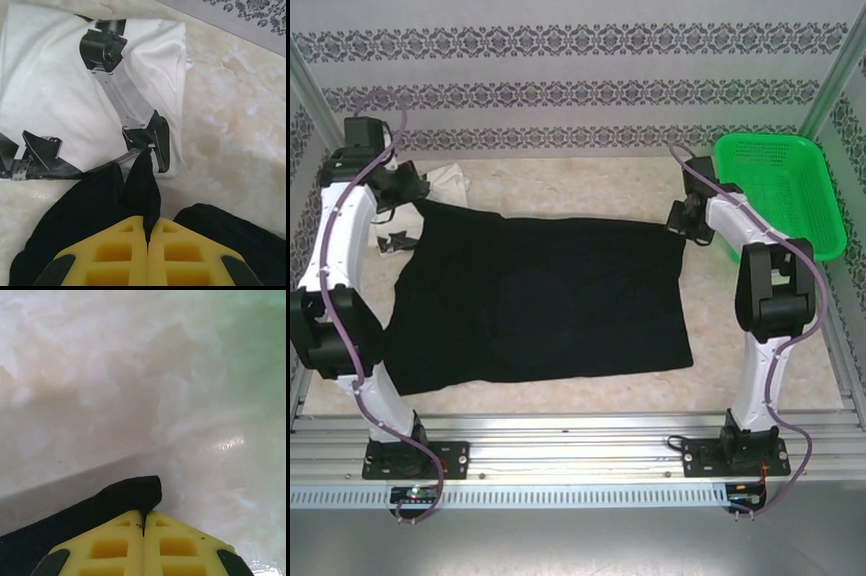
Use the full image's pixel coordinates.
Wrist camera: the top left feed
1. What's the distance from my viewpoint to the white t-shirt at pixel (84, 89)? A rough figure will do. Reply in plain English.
30 cm, roughly.
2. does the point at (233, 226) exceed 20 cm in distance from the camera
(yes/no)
Yes.
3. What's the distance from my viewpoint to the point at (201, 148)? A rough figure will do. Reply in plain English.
It's roughly 35 cm from the lens.
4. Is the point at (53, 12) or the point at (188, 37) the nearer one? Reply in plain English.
The point at (53, 12).
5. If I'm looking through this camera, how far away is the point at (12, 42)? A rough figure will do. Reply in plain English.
Maybe 29 cm.
